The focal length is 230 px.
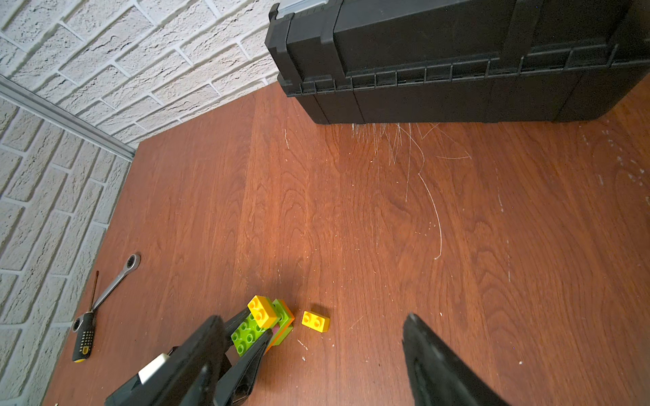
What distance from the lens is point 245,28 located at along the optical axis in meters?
0.47

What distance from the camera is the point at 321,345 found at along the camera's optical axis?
0.30m

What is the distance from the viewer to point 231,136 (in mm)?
566

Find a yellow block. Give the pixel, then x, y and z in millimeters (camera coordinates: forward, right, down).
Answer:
(264, 324), at (282, -62, 146)

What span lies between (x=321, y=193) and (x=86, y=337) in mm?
617

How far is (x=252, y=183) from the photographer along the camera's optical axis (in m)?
0.47

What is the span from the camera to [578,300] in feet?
0.72

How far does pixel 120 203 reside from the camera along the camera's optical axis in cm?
68.6

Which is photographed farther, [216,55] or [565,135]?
[216,55]

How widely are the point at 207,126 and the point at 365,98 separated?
1.574ft

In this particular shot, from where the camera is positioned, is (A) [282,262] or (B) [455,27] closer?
(B) [455,27]

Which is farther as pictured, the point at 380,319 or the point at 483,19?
the point at 380,319

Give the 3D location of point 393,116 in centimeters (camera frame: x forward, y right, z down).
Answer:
(35.4, 12.4, -11.9)

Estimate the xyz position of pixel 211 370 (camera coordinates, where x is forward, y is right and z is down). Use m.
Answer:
(0.078, -0.035, 0.055)

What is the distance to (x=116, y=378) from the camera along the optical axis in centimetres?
44.4

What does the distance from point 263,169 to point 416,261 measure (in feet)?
1.07

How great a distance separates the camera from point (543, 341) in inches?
8.65

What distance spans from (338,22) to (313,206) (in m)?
0.24
